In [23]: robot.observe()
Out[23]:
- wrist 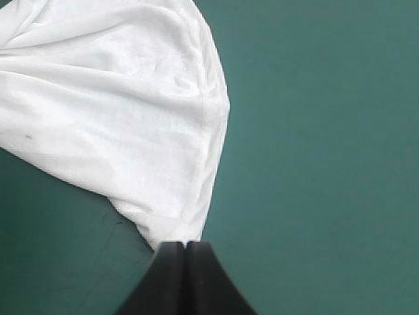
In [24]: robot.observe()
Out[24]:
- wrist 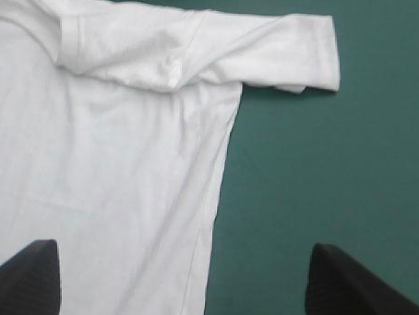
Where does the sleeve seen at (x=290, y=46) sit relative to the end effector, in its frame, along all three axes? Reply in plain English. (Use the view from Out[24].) I can touch the sleeve seen at (x=290, y=46) with my fingertips by moving 112 mm to the right, 10 mm up and 376 mm forward.
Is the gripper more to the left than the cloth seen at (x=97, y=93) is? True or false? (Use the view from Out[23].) false
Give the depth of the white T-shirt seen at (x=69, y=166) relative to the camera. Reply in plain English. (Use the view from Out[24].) Along the camera's viewing axis, the white T-shirt seen at (x=69, y=166) is 440 mm out.
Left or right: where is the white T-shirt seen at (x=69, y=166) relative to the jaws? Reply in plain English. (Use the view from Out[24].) The side of the gripper that the white T-shirt seen at (x=69, y=166) is on is the left.
